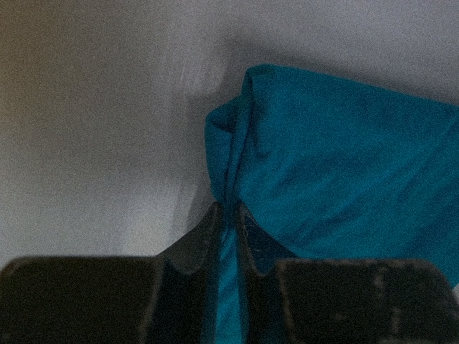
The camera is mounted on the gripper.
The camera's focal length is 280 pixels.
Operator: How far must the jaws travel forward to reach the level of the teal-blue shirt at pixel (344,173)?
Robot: 2.5 cm.
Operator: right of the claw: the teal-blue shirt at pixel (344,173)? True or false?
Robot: True.
